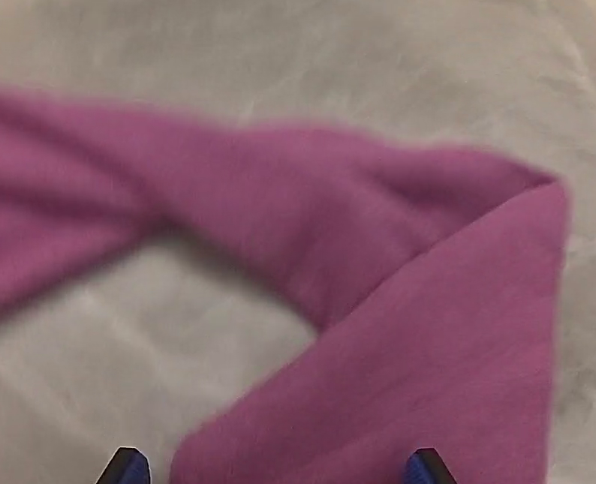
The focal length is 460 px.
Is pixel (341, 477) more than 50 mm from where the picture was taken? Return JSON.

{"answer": true}

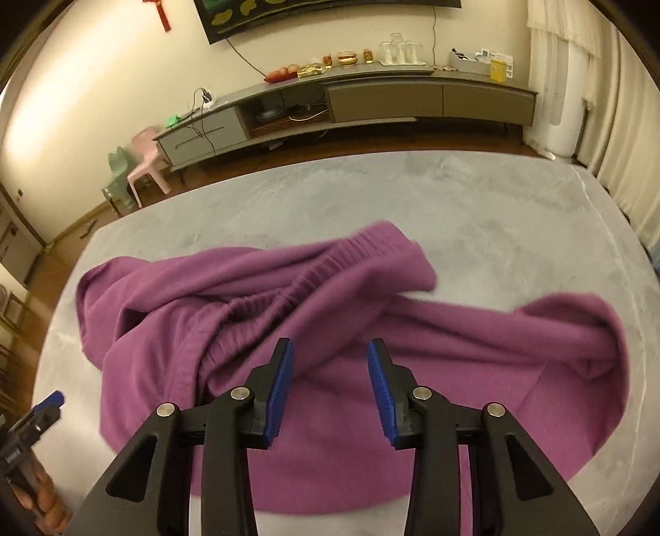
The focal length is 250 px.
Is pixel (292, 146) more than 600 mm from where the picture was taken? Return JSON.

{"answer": true}

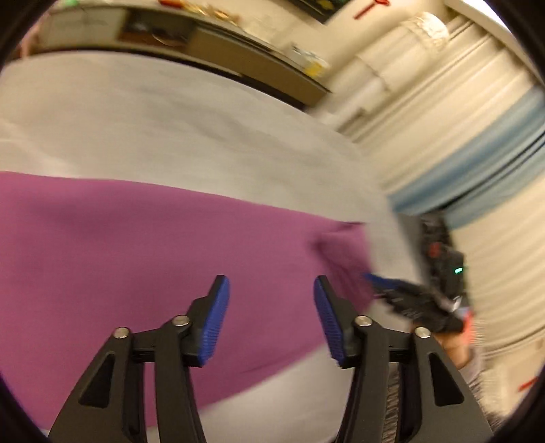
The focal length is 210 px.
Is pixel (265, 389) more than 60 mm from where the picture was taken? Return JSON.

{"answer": true}

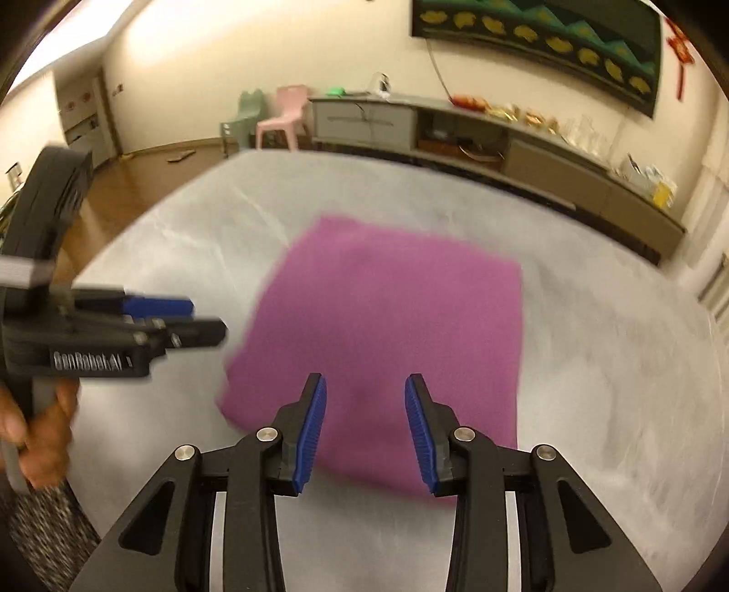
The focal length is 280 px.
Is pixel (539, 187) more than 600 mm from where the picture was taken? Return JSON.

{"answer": true}

